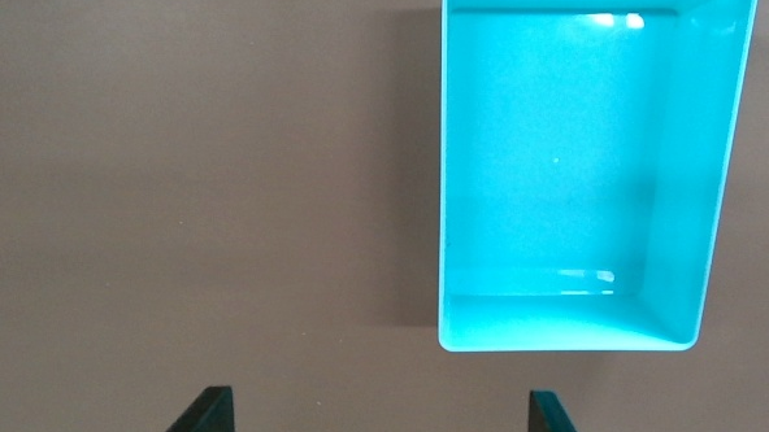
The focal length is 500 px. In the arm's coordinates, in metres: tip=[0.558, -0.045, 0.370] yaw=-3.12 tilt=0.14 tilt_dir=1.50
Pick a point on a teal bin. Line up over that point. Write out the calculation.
Teal bin: pixel (590, 87)
Going straight down, the gripper lands at: (409, 184)
Gap right in the image ~ 0.183 m
Gap up in the image ~ 0.096 m
Image right, in the arm's axes = (cos(yaw), sin(yaw)) = (cos(-3.12), sin(-3.12)) = (-1.000, -0.022)
Image up, in the arm's axes = (-sin(yaw), cos(yaw)) = (0.022, -1.000)
Move = gap right * image right + gap up * image up = 0.183 * (-1.000, -0.022) + 0.096 * (0.022, -1.000) = (-0.181, -0.100) m
Target = tip + move = (0.558, -0.045) + (-0.181, -0.100) = (0.377, -0.145) m
Distance to move = sqrt((-0.181)**2 + (-0.100)**2) = 0.207 m
Lined up to begin with (within 0.02 m)? 0.207 >= 0.02, so no
